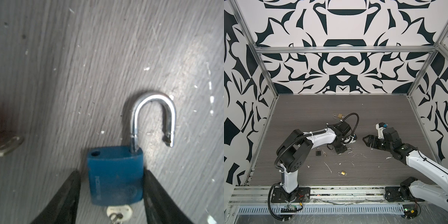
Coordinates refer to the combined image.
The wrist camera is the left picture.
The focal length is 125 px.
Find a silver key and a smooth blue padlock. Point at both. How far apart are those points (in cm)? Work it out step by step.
Silver key: at (118, 212), depth ≈ 10.2 cm
Smooth blue padlock: at (115, 178), depth ≈ 8.4 cm
Offset in the image plane ≈ 3.5 cm
Depth offset = 10.2 - 8.4 = 1.8 cm
Straight-line distance = √(offset in the image plane² + depth offset²) = √(3.5² + 1.8²) = 3.9 cm
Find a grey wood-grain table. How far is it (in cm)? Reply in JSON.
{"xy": [42, 58], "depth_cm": 7.9}
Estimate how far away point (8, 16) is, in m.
0.075
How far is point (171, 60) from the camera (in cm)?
8.0
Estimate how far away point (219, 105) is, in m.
0.086
